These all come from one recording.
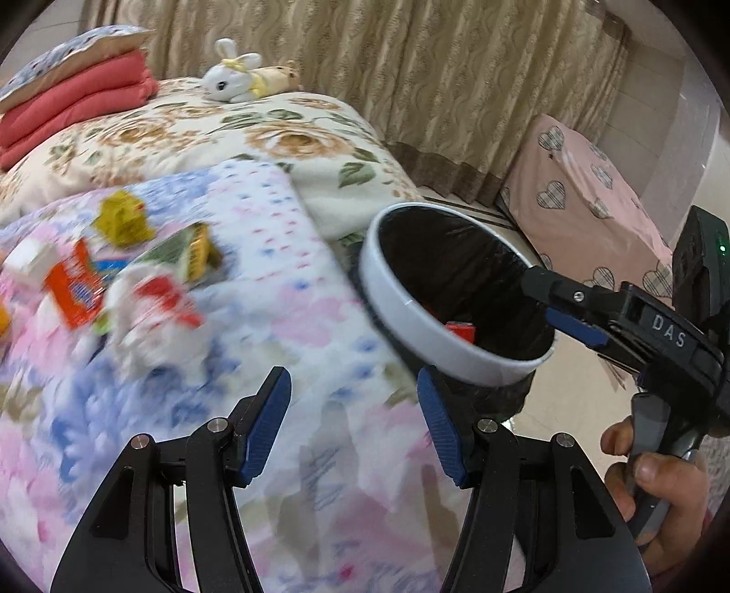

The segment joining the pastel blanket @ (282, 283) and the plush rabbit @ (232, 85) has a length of 67.1 cm.
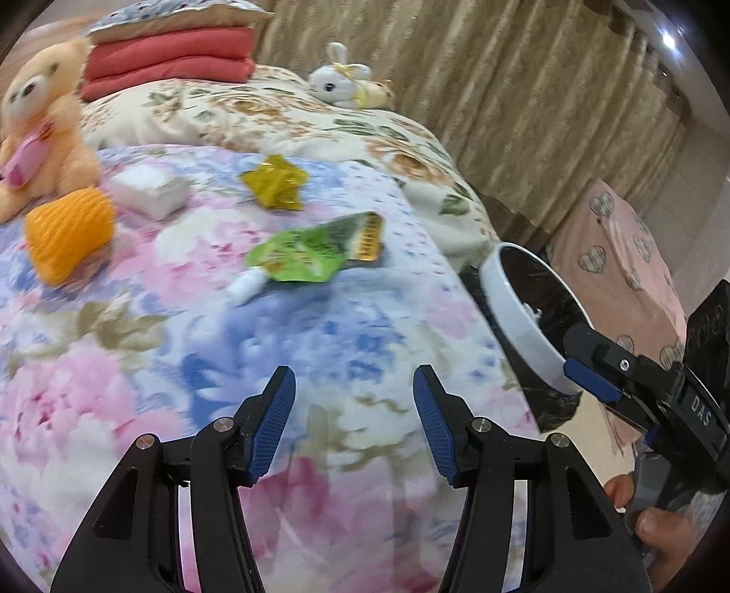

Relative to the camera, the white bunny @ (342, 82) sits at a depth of 60.3 cm.
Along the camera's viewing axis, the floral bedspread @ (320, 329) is 18.3 cm out.
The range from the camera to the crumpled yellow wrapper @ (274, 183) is 23.1 cm.
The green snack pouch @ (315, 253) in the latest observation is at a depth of 20.2 cm.
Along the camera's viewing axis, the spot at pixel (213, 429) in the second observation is 7.0 cm out.
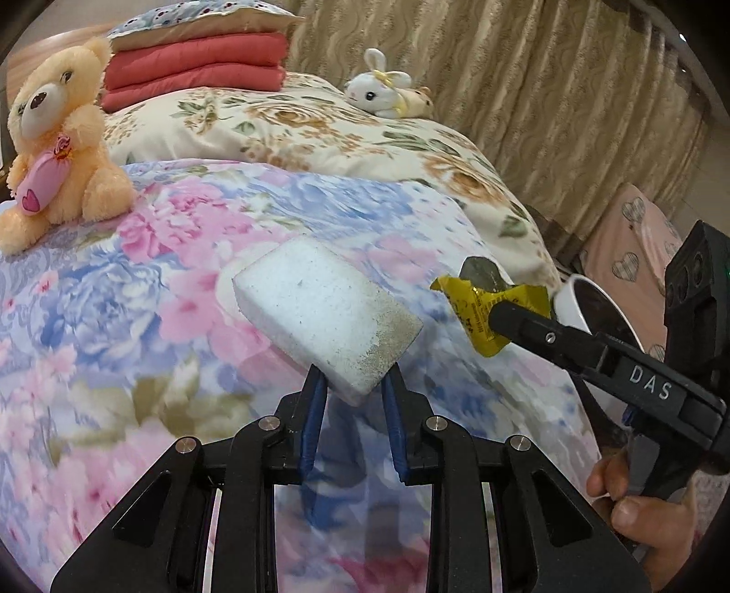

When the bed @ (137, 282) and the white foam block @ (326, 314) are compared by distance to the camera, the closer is the white foam block.
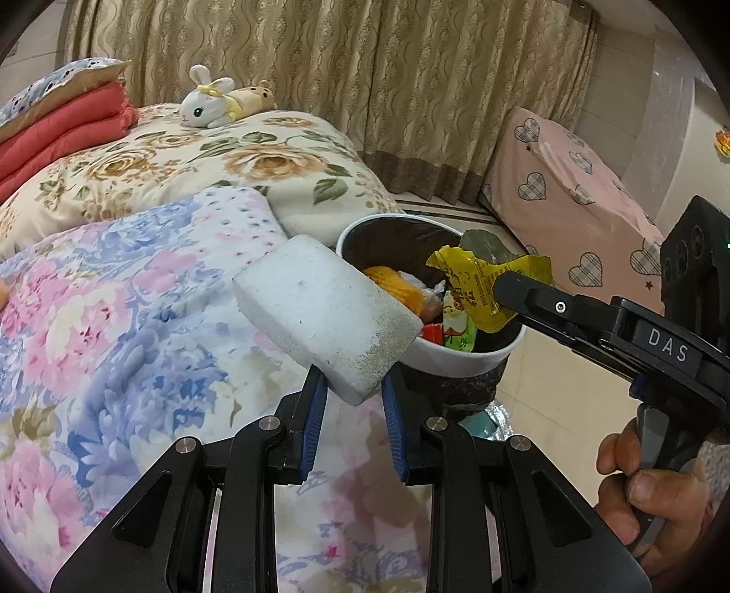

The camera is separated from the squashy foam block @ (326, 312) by 11.5 cm.
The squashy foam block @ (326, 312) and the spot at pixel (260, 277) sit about 3.4 cm from each other.
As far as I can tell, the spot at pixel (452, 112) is 132.2 cm from the camera.
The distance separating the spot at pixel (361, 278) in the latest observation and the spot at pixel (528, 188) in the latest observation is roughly 171.6 cm.
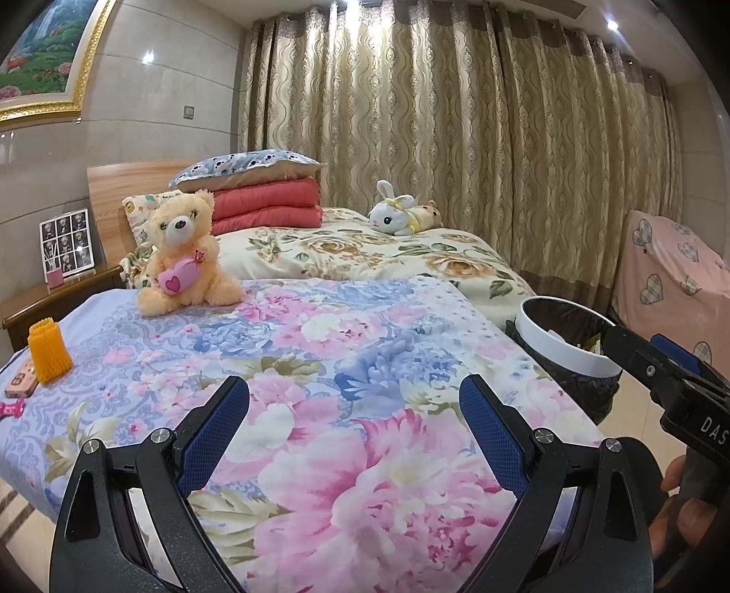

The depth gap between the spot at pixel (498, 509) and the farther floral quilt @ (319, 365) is 17.3 cm.
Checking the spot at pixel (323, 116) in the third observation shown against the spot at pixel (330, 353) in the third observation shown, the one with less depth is the spot at pixel (330, 353) in the third observation shown.
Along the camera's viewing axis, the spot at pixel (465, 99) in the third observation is 105.7 cm out.
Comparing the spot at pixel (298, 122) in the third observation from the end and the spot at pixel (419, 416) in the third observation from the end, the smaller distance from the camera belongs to the spot at pixel (419, 416) in the third observation from the end.
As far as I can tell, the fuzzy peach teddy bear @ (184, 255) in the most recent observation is 40.6 cm from the camera.
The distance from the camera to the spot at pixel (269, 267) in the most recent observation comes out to 70.7 cm.
